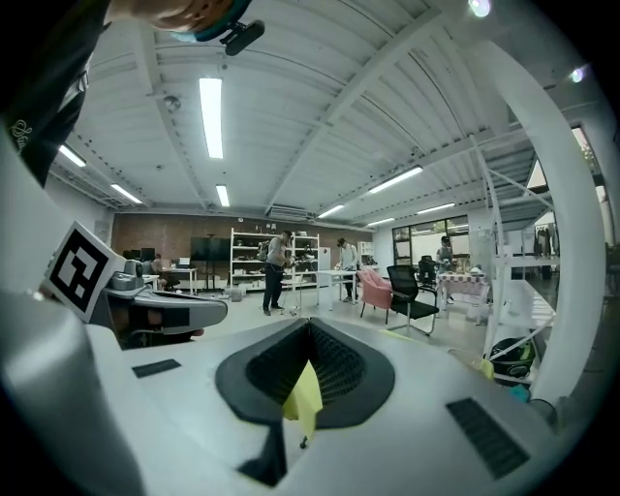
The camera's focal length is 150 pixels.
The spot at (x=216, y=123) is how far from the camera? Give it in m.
~1.11 m.

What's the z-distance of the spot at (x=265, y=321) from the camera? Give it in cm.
~235 cm.

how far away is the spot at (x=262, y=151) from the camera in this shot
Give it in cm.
~219 cm.

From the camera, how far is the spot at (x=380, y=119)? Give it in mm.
~1486 mm.

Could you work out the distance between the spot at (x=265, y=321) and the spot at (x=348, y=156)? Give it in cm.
~332 cm.

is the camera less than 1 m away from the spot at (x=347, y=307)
No.

